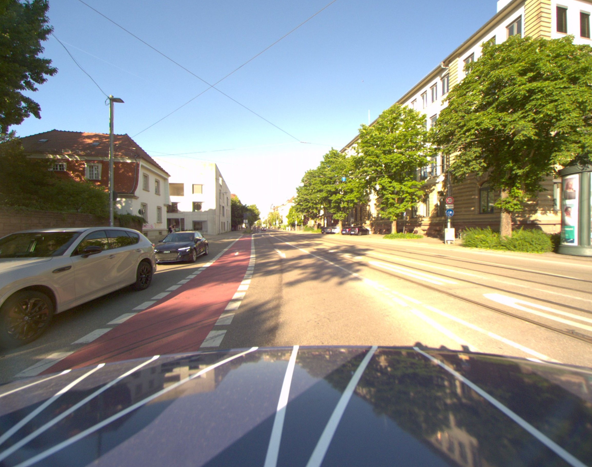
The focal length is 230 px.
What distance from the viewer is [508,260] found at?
36.2 feet

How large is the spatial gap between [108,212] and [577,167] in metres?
26.1

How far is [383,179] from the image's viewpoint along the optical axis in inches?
965

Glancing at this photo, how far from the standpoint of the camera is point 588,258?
11.0 m

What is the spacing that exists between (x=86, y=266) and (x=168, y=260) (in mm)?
5478

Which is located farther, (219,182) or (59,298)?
(219,182)

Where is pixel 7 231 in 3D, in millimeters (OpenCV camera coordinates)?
(-11756, -93, 9515)

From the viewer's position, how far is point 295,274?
26.7 feet

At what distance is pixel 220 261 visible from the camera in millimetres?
11474

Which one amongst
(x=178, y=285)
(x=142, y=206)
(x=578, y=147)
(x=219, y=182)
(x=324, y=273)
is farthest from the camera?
(x=219, y=182)

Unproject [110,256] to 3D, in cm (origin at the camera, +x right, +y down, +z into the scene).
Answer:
(-405, 50, 508)

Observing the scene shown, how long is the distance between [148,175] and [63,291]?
24.5 m

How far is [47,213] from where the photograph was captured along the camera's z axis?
37.7 ft

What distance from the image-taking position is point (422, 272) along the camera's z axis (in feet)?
26.5

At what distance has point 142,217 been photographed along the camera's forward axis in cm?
2347

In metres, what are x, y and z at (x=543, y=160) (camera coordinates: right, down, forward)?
(14.61, -4.34, 13.64)

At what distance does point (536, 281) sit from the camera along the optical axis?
670 centimetres

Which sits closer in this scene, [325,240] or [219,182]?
[325,240]

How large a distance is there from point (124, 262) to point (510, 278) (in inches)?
421

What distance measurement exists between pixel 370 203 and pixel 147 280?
134 feet

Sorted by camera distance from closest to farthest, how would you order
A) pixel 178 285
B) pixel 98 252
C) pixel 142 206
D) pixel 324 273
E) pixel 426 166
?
pixel 98 252 < pixel 178 285 < pixel 324 273 < pixel 142 206 < pixel 426 166

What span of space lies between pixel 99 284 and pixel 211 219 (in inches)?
1631
